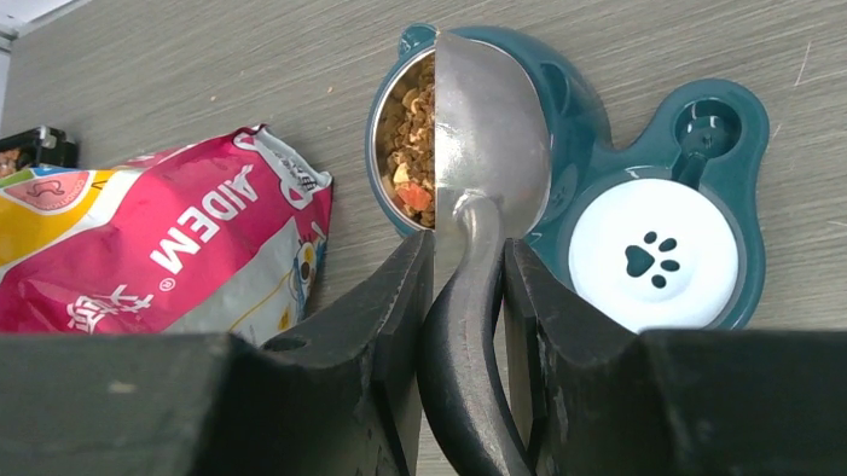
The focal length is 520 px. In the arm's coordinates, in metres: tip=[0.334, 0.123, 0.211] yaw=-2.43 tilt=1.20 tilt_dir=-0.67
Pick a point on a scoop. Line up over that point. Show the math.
Scoop: pixel (492, 146)
Spot straight below the gripper: (464, 249)
Offset right in the image ~ 0.005 m
Offset up in the image ~ 0.033 m
Image right, in the arm's axes = (cos(yaw), sin(yaw)) = (cos(-2.43), sin(-2.43)) = (-0.757, -0.653)
Image up, in the arm's axes = (-sin(yaw), cos(yaw)) = (0.653, -0.757)
Move = offset right * image right + offset up * image up = 0.005 * (-0.757, -0.653) + 0.033 * (0.653, -0.757) = (0.018, -0.028) m
New position = tip + move = (0.334, 0.123) + (0.018, -0.028) = (0.352, 0.095) m
Length of the move = sqrt(0.018**2 + (-0.028)**2) = 0.033 m
Lined up already (within 0.02 m)? 0.033 >= 0.02, so no
